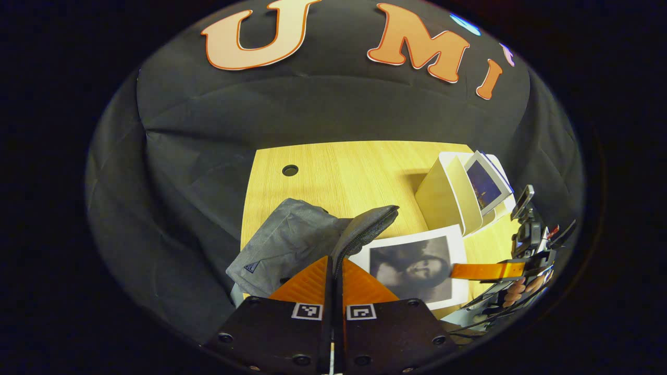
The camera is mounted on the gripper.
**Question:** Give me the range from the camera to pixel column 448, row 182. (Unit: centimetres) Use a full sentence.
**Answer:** The z-distance from the camera to pixel column 448, row 182 is 35 cm.

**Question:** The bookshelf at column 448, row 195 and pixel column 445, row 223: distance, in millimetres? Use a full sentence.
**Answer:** The actual distance between the bookshelf at column 448, row 195 and pixel column 445, row 223 is close to 88 mm.

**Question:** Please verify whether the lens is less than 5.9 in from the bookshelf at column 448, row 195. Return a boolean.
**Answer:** false

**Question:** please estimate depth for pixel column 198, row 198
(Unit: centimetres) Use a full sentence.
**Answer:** Pixel column 198, row 198 appears at a camera distance of 62 cm.

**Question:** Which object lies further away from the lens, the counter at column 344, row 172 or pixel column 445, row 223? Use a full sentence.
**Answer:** When the counter at column 344, row 172 and pixel column 445, row 223 are compared by camera distance, the farther is the counter at column 344, row 172.

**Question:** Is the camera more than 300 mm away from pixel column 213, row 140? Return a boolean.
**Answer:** true

